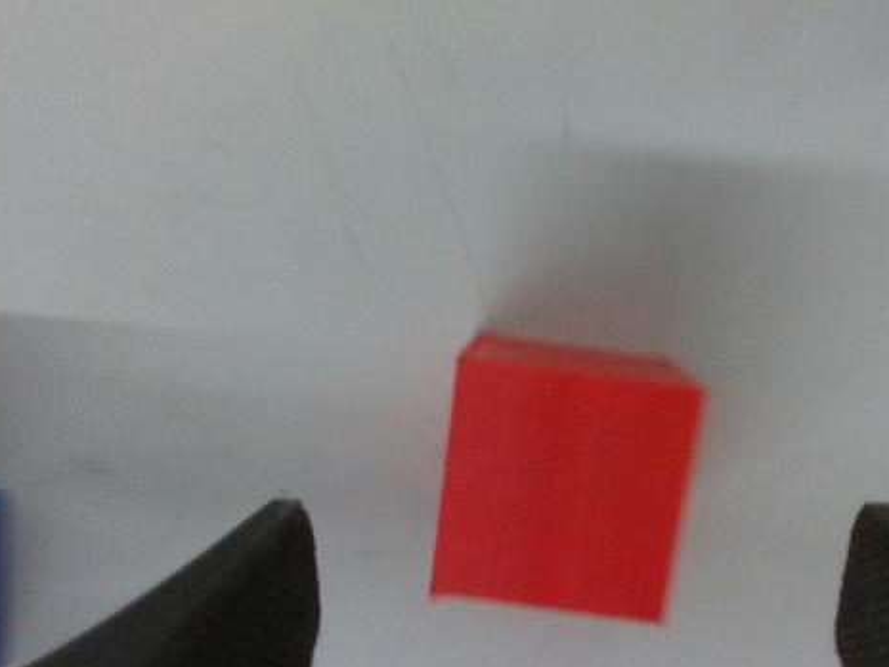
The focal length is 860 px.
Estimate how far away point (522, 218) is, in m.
0.217
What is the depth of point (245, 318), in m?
0.220
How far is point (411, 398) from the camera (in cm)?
22.4
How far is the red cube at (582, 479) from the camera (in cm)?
17.5
